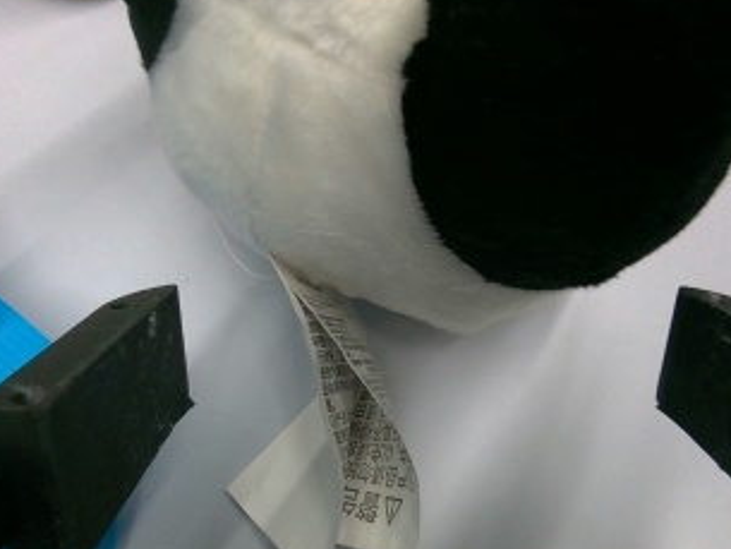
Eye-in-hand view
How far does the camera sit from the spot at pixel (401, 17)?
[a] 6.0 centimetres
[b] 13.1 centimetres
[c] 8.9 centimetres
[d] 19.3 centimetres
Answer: c
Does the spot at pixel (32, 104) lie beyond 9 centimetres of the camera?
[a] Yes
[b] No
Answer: a
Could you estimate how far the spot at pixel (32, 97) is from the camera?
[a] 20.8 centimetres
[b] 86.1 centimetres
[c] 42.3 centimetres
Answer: a
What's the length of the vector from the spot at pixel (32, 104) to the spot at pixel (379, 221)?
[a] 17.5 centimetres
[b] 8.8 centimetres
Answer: a
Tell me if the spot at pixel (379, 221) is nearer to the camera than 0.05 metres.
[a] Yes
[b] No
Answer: b
